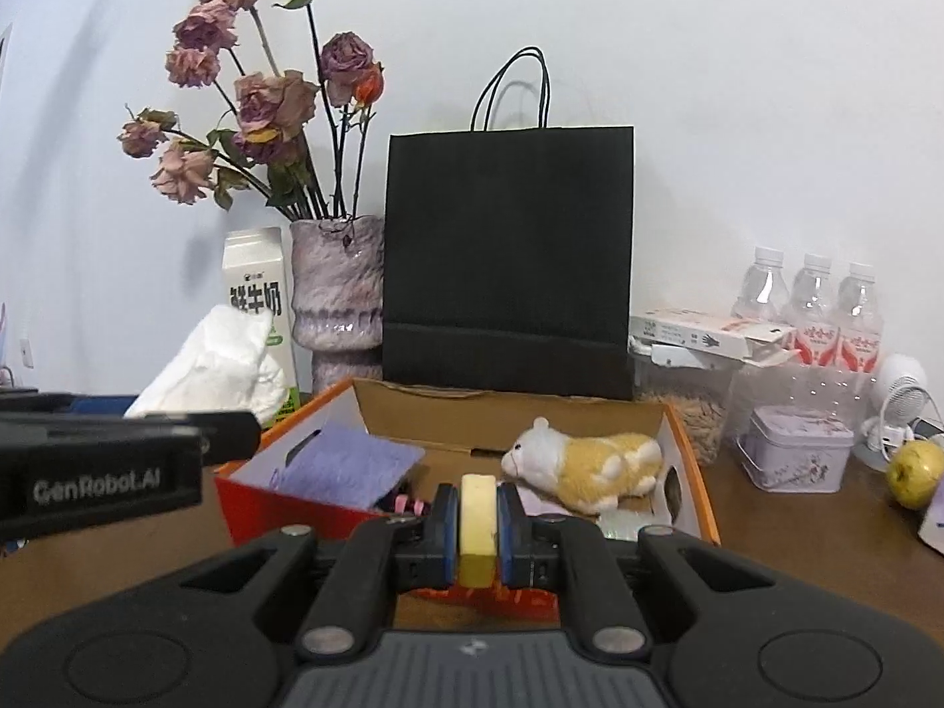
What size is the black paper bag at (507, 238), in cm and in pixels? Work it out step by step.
Real size ≈ 25.7 cm
Opposite edges: (507, 392), (508, 130)
Size in pixels = √((508 - 507)² + (392 - 130)²) = 262 px
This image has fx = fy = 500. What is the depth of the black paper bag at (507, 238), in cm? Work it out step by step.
Distance = focal length × real size / size in pixels = 500 × 25.7 / 262 = 49.0 cm
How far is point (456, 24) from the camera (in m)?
0.493
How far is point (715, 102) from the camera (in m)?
0.439
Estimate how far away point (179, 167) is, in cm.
40.1
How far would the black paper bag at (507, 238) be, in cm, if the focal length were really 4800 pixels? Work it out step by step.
Distance = focal length × real size / size in pixels = 4800 × 25.7 / 262 = 470.8 cm
